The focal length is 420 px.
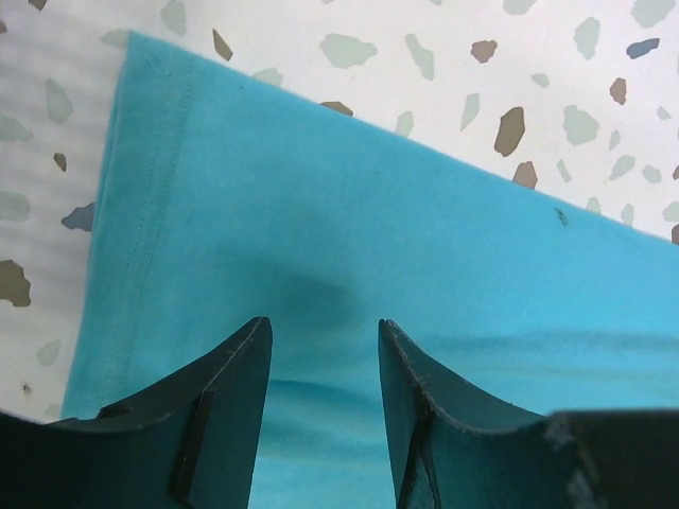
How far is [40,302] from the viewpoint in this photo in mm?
151

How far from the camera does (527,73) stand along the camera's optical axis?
16.9 cm

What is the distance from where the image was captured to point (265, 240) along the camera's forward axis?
162mm

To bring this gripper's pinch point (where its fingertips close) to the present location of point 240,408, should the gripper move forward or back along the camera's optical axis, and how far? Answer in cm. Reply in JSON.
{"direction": "back", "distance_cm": 4.8}

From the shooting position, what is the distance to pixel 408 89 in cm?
16.1

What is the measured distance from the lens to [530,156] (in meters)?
0.177

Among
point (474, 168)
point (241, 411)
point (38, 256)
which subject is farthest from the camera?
point (474, 168)

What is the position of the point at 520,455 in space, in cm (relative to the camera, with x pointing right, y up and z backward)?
(1.7, -1.9, -4.0)

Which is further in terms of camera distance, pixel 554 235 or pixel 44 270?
pixel 554 235

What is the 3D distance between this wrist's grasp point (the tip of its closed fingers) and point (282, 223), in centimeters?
4.4

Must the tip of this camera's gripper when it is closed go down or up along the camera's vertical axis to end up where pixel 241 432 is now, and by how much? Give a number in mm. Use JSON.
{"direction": "down", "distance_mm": 19}

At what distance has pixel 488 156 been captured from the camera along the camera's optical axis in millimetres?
173

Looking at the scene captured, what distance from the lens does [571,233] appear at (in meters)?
0.189

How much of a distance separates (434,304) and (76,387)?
149 mm

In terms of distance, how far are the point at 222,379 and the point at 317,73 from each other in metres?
0.115

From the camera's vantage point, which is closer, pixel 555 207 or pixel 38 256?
pixel 38 256

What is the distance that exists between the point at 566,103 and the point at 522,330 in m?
0.103

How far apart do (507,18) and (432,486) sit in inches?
6.74

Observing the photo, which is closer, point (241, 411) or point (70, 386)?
point (241, 411)

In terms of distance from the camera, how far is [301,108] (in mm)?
155

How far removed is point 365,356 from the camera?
0.181 metres

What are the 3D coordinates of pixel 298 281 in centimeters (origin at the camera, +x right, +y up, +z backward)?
(-1.9, -1.0, -16.8)

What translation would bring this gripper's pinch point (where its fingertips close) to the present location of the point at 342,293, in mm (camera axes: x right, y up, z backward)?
(6, 10, -25)

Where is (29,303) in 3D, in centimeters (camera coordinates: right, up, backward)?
(-11.7, -1.7, -15.0)

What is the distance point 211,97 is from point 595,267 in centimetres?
18.4

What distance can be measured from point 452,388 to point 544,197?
0.129 metres

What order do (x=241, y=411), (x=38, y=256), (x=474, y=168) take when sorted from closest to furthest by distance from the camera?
(x=241, y=411) < (x=38, y=256) < (x=474, y=168)
